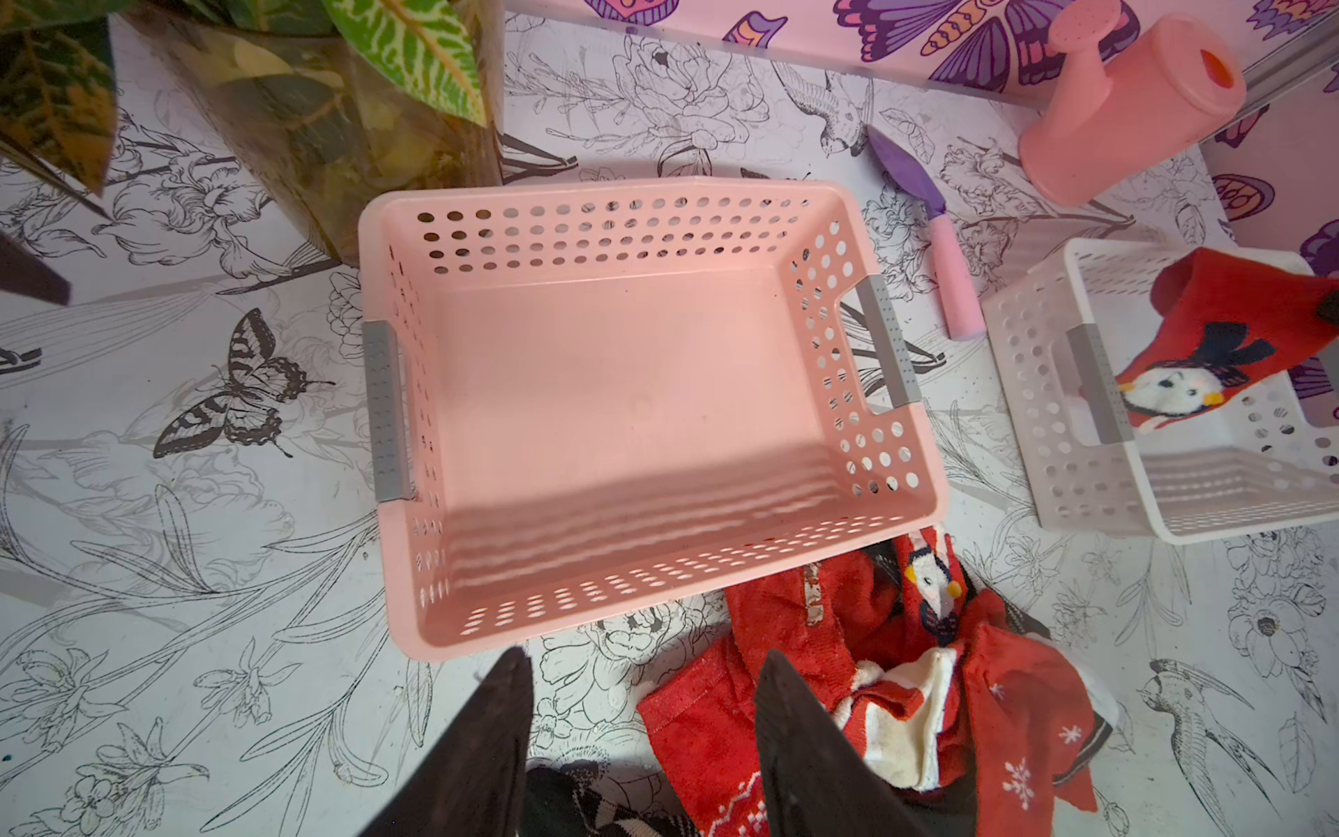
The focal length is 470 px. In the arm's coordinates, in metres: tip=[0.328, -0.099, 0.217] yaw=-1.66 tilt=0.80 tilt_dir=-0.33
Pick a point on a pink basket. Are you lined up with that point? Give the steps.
Pink basket: pixel (616, 397)
Where the gripper would land if lowered straight down: (580, 616)
Gap right in the picture ≈ 0.028 m
Gap up in the picture ≈ 0.123 m
Picture right, in the arm's axes = (cos(yaw), sin(yaw)) = (cos(-1.66), sin(-1.66)) = (-0.089, -0.996)
Picture up, in the arm's axes = (-sin(yaw), cos(yaw)) = (0.996, -0.089)
Move = gap right × picture right + gap up × picture up = 0.028 × (-0.089, -0.996) + 0.123 × (0.996, -0.089) = (0.120, -0.039) m
Goal = tip + move = (0.328, -0.099) + (0.120, -0.039) = (0.448, -0.138) m
Distance to move = √(0.120² + (-0.039)²) = 0.126 m
Lined up (within 0.02 m)? 0.126 ≥ 0.02, so no
